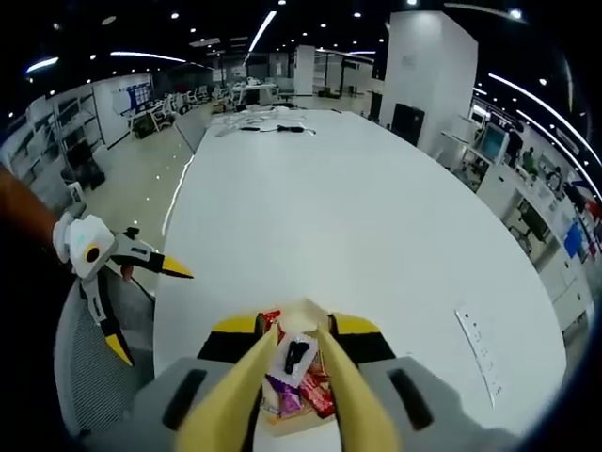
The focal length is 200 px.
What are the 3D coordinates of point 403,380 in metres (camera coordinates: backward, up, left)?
(-0.044, -0.050, -0.035)

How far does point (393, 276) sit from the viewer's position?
1.193ft

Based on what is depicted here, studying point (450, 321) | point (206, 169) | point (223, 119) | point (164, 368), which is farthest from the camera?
point (223, 119)

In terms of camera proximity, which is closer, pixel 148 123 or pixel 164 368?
pixel 164 368

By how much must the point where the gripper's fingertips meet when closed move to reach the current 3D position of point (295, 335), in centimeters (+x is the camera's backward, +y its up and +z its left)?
(-13.7, -10.5, 1.5)

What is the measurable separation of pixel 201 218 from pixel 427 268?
55.9 centimetres

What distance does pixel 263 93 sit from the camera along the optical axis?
435.8cm

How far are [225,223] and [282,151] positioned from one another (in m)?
0.449

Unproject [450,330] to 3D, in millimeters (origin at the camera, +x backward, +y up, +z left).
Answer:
(-263, -202, -297)

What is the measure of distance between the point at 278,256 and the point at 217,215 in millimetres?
208

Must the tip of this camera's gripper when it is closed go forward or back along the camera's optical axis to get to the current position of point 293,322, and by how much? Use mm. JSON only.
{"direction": "forward", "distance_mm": 163}

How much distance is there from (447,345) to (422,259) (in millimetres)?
210

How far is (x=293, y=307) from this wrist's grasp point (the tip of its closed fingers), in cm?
18.4

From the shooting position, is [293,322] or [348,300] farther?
[348,300]

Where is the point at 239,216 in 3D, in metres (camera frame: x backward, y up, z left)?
(-0.476, 0.030, 0.146)

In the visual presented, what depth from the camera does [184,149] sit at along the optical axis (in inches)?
119.98

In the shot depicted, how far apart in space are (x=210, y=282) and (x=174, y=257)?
4.64 inches

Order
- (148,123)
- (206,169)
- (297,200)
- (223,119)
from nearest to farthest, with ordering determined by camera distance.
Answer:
(297,200)
(206,169)
(223,119)
(148,123)

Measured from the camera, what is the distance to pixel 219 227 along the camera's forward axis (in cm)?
44.6

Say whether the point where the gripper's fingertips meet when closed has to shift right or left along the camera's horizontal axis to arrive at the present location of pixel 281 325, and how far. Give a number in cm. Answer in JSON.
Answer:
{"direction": "left", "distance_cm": 3.7}

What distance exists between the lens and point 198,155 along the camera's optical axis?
0.754 meters

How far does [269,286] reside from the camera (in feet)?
1.130

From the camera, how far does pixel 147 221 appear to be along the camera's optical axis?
5.567ft

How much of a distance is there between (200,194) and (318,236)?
0.376 metres

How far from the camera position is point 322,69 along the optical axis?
459.1 centimetres

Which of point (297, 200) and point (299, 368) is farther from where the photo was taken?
point (297, 200)

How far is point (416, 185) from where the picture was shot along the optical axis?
632 mm
